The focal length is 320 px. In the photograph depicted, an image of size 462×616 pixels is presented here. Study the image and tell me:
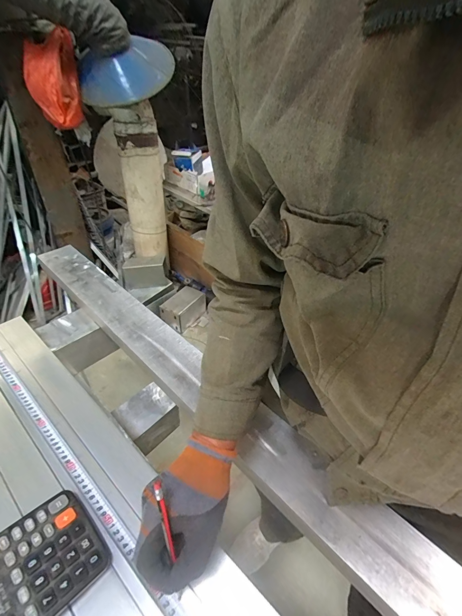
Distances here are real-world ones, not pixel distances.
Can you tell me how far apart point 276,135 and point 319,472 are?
471 mm

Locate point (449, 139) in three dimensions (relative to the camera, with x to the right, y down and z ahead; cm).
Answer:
(8.8, -6.8, 12.8)

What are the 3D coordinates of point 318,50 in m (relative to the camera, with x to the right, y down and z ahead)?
(0.045, -0.133, 0.165)

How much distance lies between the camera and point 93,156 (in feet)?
8.174

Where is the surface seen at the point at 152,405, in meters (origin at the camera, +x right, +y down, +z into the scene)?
(-0.189, 0.234, 0.772)

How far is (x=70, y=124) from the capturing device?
4.415 feet

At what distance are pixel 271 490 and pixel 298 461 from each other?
2.43 inches

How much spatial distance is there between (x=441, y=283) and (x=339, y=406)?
0.355 ft

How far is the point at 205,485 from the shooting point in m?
0.364

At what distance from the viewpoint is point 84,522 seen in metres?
0.401

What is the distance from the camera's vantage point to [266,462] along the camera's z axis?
491mm

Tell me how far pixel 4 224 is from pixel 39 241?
0.194 metres

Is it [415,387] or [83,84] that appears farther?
[83,84]

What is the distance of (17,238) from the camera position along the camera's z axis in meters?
1.860

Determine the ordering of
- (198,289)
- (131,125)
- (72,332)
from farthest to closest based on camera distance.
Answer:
(198,289), (131,125), (72,332)

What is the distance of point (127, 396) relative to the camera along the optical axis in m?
1.501

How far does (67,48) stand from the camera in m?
1.269

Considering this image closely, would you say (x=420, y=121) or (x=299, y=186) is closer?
(x=420, y=121)

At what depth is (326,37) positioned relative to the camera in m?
0.162

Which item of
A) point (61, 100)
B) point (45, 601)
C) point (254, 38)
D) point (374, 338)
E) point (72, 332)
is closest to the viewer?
point (254, 38)

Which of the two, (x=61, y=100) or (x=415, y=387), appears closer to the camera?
(x=415, y=387)

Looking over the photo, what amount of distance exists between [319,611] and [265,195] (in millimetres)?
1211

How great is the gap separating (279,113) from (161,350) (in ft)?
1.782
